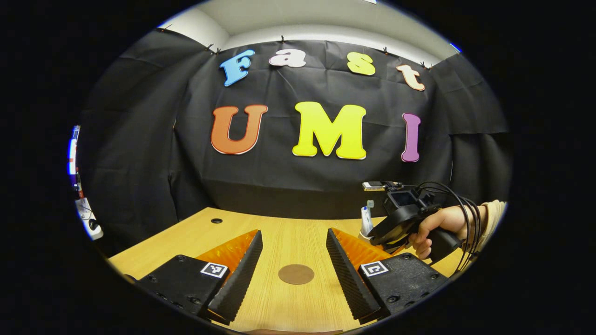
Where in the image do you see a light wood table, and how far from the camera (in centimeters)?
(288, 232), 51 cm

How far away from the viewer does pixel (208, 107) sit? [centimeters] A rough figure will do. Digits only.
61

